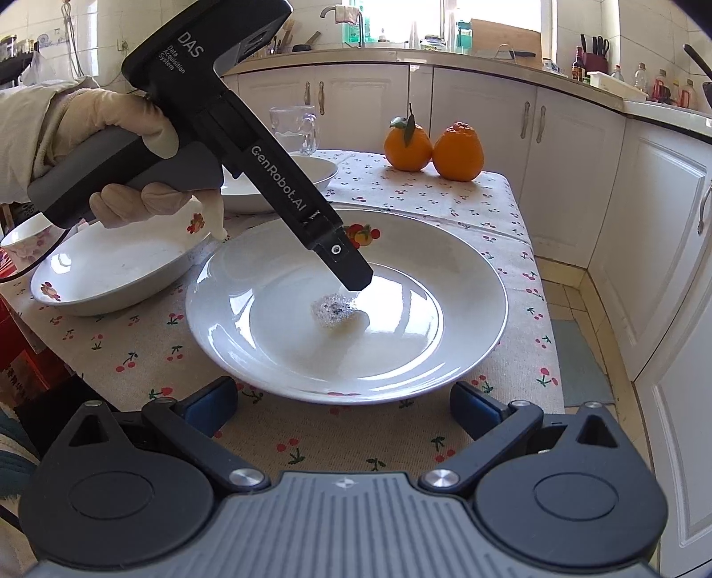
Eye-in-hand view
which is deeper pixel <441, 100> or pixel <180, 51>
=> Pixel <441, 100> is the farther one.
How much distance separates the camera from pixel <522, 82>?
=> Roughly 85.0 cm from the viewpoint.
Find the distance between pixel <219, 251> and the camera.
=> 20.6 cm from the camera.
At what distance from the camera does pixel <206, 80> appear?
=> About 11.9 cm from the camera.
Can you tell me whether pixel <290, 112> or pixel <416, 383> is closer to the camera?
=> Pixel <416, 383>, it seems.
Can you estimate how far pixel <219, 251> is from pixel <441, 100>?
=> Roughly 116.3 cm.
